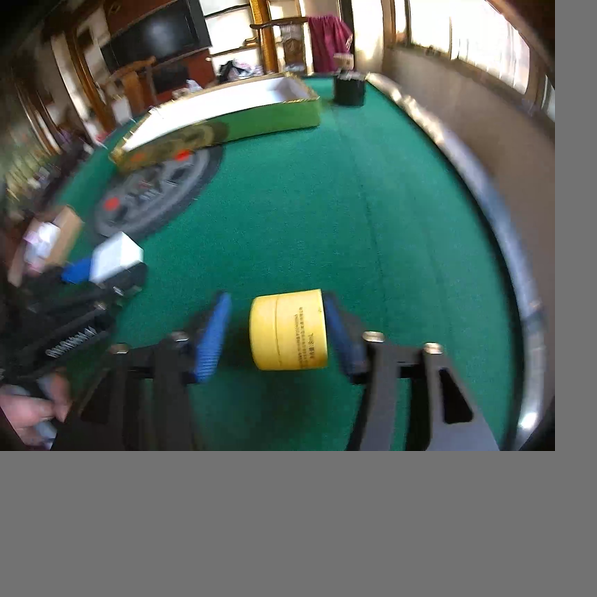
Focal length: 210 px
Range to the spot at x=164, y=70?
58.5 in

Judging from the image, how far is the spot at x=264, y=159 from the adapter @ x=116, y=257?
7.1 in

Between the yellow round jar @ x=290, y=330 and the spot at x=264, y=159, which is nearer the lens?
the yellow round jar @ x=290, y=330

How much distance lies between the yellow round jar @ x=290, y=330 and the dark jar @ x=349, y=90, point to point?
14.2 in

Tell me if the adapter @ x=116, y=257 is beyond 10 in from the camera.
nope

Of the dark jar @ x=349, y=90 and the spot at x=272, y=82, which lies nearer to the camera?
the dark jar @ x=349, y=90

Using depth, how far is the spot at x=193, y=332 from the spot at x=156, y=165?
11.1 in

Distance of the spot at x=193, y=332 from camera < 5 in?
yep

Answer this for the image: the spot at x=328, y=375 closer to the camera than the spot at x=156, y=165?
yep

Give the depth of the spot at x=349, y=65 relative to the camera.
9.7 in

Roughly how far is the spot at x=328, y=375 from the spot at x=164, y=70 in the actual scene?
102.0 in

